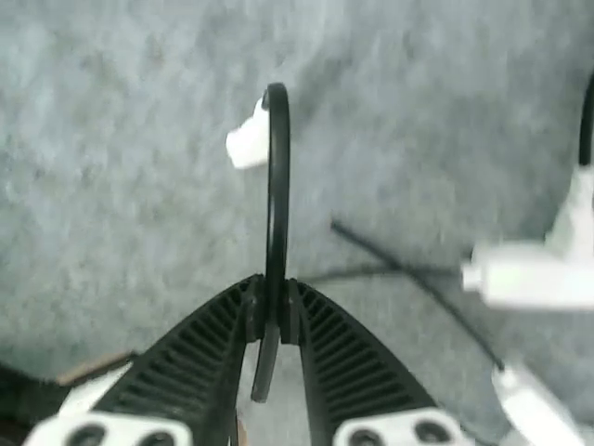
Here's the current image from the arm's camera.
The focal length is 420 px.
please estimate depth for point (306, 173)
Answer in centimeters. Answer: 20 cm
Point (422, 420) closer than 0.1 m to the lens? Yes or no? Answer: yes
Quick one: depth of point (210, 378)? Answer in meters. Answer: 0.09 m
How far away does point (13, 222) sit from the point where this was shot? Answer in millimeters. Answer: 213 mm
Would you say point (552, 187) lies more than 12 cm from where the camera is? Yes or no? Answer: yes
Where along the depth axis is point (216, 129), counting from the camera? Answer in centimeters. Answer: 19 cm
